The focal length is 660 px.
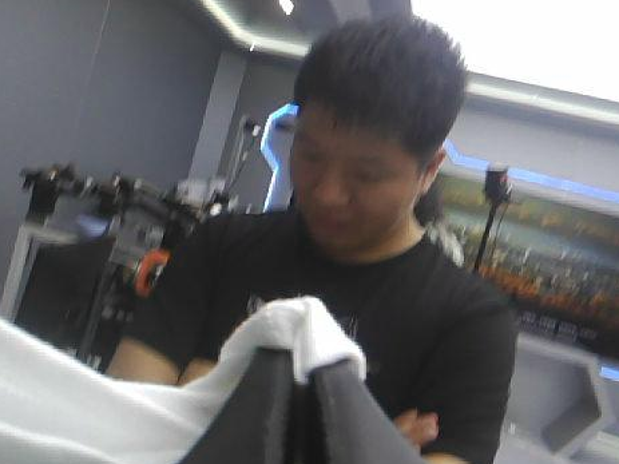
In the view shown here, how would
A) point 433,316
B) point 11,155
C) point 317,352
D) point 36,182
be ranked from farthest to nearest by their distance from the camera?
1. point 11,155
2. point 36,182
3. point 433,316
4. point 317,352

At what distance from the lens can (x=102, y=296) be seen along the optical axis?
7.512ft

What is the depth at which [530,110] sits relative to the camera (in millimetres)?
4562

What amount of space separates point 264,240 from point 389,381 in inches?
8.85

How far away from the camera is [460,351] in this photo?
723mm

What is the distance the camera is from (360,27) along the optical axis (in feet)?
2.12

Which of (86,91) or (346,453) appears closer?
(346,453)

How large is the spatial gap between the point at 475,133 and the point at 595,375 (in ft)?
5.96

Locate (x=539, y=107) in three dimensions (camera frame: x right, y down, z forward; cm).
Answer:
(153.5, -83.3, 445.8)

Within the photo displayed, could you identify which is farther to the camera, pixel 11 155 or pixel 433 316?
pixel 11 155

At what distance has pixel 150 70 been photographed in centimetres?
452.9

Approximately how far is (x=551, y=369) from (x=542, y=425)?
15.61 inches

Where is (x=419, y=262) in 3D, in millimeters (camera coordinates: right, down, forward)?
(128, 36, 775)

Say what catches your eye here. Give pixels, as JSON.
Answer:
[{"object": "T-shirt", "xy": [301, 328]}]

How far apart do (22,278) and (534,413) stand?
3532 mm

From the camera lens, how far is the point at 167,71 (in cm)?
474.1

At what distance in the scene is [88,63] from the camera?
3.89m

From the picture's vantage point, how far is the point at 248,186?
5068mm
